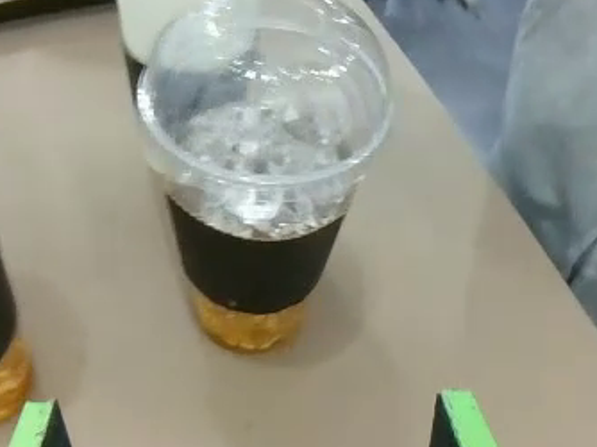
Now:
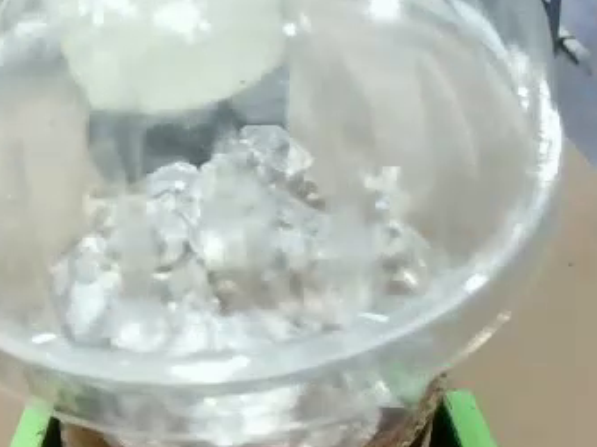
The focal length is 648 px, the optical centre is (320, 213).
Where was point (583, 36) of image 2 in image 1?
out of view
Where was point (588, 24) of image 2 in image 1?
out of view
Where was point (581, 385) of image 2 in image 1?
[428, 245]
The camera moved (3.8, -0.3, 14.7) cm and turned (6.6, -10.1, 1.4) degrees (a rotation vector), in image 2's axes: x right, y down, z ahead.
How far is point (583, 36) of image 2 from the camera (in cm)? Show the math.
Same point in image 1: out of view, so can't triangulate
Estimated depth ≈ 230.1 cm
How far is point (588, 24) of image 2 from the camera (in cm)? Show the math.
Same point in image 1: out of view, so can't triangulate
Estimated depth ≈ 239.6 cm
